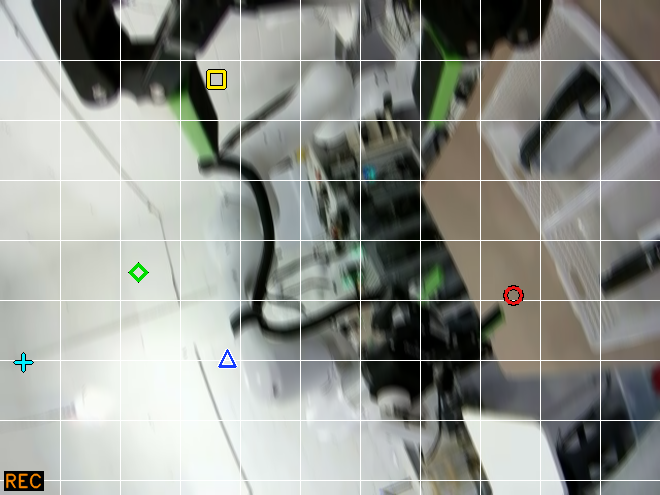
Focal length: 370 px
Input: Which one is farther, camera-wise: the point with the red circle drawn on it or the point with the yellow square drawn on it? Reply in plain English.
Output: The point with the yellow square drawn on it is further.
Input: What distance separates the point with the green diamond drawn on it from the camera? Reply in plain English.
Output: Looks like 4.2 metres.
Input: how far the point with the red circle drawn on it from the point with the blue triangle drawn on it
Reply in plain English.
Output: Roughly 3.6 metres.
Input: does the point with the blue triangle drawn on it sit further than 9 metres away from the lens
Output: No
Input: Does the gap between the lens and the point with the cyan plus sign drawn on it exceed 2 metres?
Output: Yes
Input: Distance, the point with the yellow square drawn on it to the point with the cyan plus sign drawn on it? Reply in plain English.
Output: 4.3 metres or so.
